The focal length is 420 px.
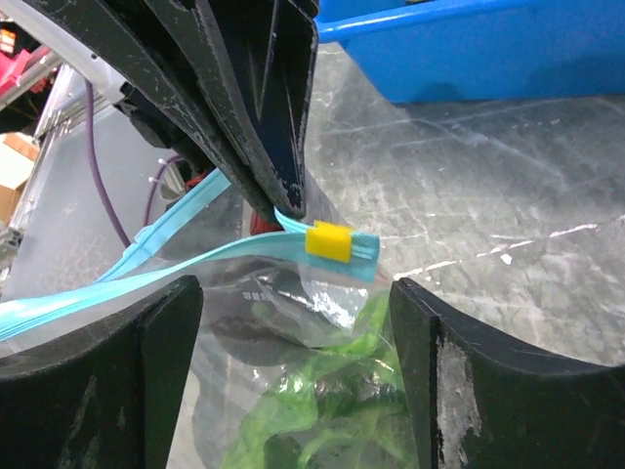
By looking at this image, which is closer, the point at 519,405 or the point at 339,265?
the point at 519,405

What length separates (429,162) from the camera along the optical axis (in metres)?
0.393

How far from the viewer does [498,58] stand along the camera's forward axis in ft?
1.075

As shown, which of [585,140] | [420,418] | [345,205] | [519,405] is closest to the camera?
[519,405]

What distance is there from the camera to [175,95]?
13.8 centimetres

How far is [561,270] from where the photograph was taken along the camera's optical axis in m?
0.296

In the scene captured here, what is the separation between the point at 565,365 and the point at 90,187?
78.0 centimetres

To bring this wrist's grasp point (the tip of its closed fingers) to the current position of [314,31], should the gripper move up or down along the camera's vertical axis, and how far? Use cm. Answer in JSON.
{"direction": "up", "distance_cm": 9.9}

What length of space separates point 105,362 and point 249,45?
114 mm

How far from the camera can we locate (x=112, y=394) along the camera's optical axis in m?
0.083

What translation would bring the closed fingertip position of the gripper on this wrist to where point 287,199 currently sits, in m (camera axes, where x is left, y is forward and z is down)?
(0.003, 0.001, -0.030)

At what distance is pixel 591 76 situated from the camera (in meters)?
0.319

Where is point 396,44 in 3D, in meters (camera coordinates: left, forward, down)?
(-0.069, 0.346, -0.156)

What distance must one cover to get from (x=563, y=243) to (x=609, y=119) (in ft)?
0.365

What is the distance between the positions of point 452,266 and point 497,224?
0.048m

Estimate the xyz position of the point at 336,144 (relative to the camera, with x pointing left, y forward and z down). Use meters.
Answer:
(-0.026, 0.468, -0.100)

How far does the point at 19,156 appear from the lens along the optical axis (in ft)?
9.308

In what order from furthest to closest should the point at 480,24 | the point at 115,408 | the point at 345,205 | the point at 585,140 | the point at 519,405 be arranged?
1. the point at 345,205
2. the point at 585,140
3. the point at 480,24
4. the point at 115,408
5. the point at 519,405

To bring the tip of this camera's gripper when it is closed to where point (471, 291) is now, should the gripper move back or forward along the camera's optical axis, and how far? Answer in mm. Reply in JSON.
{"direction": "forward", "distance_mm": 171}

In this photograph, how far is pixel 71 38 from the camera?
39.9 centimetres

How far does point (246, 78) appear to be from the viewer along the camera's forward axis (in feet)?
0.467

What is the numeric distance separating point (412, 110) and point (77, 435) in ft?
1.384

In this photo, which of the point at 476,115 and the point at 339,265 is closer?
the point at 339,265

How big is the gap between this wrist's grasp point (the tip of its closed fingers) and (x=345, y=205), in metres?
0.278

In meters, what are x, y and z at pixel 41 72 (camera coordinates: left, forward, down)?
(0.752, 1.159, -0.448)

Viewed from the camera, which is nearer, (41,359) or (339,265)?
(41,359)

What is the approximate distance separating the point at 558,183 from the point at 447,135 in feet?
0.362
